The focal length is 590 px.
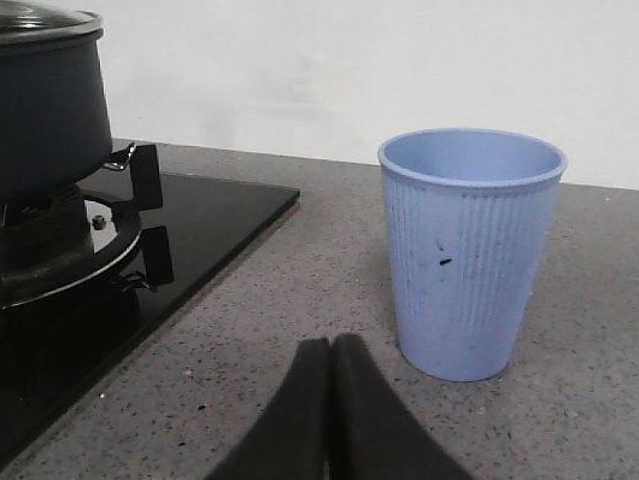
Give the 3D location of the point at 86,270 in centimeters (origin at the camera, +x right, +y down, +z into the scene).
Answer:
(-14.7, 1.9, 38.0)

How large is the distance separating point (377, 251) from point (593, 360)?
0.539ft

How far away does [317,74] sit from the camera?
568 mm

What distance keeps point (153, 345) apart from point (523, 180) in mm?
211

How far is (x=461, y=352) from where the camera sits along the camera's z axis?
0.895ft

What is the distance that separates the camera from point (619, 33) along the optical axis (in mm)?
472

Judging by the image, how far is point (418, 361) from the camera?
289 mm

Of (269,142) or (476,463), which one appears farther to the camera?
(269,142)

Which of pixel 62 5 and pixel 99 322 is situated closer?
pixel 99 322

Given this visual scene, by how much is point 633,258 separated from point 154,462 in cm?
33.0

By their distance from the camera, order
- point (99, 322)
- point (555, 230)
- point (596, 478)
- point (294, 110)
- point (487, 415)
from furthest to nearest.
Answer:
1. point (294, 110)
2. point (555, 230)
3. point (99, 322)
4. point (487, 415)
5. point (596, 478)

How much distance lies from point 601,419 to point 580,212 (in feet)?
0.80

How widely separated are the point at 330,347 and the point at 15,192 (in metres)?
0.29

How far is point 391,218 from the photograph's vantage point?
263 millimetres

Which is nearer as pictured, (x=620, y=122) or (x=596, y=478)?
(x=596, y=478)

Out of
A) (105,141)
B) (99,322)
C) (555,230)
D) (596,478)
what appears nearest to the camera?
(596,478)

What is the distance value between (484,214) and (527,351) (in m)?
0.11

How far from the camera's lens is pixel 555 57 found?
0.49 m

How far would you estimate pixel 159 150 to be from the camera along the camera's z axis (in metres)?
0.64

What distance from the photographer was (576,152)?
1.705 ft

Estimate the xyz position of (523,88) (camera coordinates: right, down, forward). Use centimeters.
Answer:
(18.0, -13.3, 51.2)

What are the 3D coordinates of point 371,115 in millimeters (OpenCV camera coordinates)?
(51, -121, 567)

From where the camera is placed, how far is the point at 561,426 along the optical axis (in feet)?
0.85
